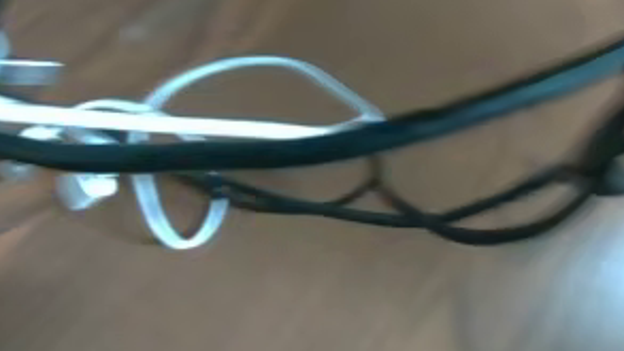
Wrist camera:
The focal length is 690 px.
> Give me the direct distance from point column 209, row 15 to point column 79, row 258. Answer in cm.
17.4 cm
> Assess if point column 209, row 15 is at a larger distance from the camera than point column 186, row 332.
yes
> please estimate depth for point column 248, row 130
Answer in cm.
38.5 cm
